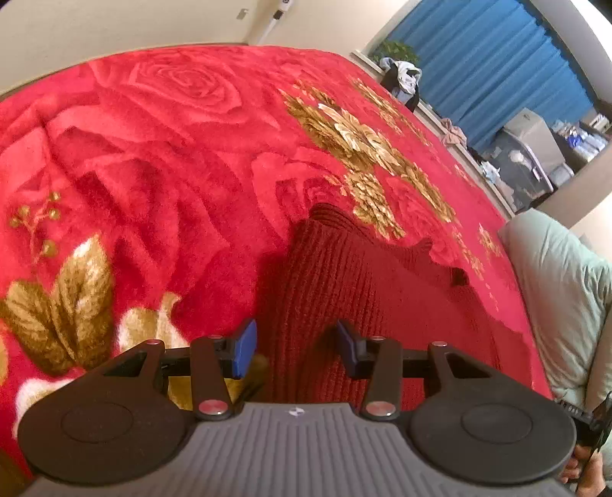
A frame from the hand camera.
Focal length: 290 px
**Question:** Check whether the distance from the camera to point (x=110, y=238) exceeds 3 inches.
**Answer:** yes

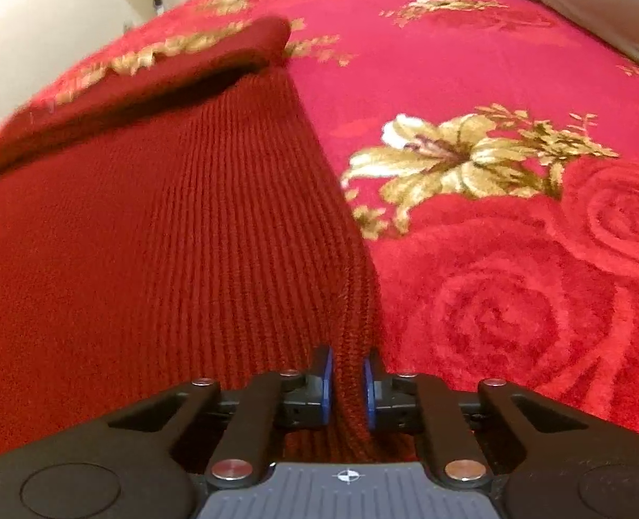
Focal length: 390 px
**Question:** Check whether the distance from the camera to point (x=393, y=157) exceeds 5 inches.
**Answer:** yes

